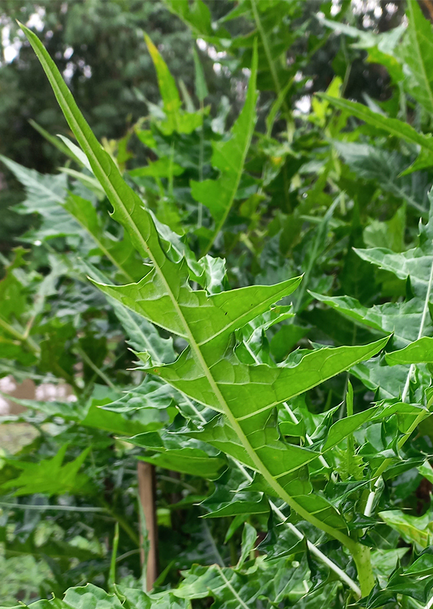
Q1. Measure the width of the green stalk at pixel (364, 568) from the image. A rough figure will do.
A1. 10 mm

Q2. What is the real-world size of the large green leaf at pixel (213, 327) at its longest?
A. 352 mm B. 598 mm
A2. A

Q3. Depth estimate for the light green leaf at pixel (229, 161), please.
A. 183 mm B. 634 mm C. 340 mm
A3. B

